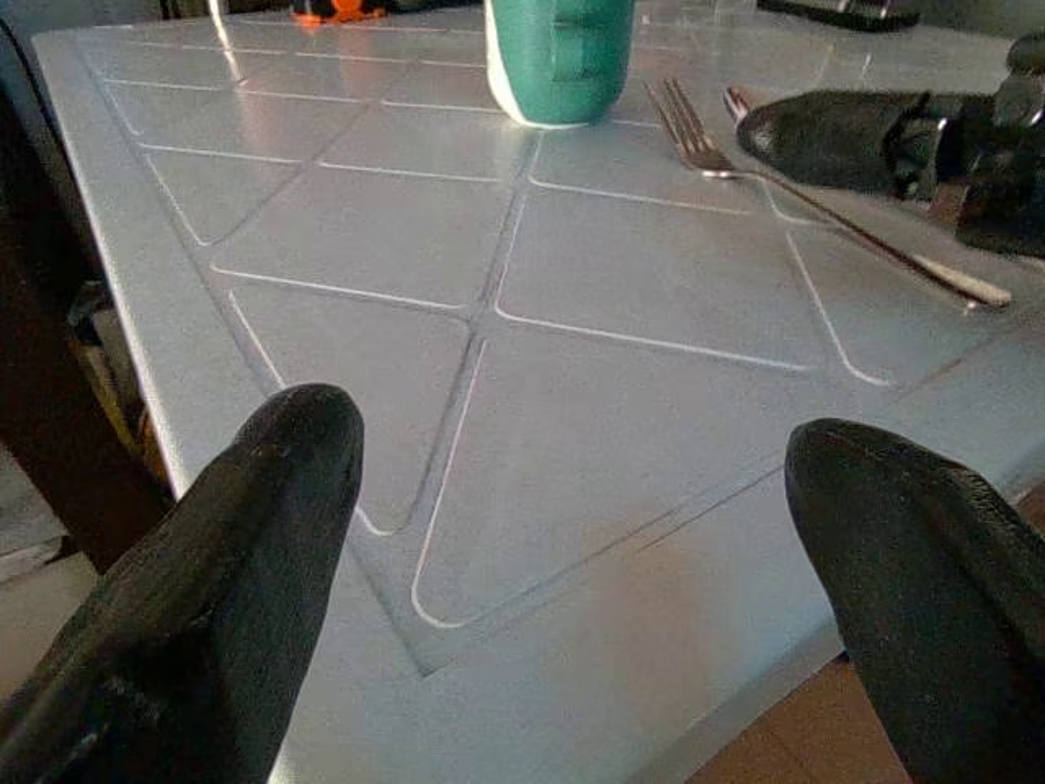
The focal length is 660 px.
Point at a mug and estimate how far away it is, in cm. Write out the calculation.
Position in the image: (559, 57)
Edge pixels: (487, 64), (627, 64)
Span in the image = 627 - 487 = 140 px
Physical span ~ 7.3 cm
Distance = focal length * physical span / span in the image = 660 * 7.3 / 140 = 34.4 cm
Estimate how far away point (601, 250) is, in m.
0.24
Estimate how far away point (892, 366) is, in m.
0.19
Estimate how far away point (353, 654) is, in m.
0.12
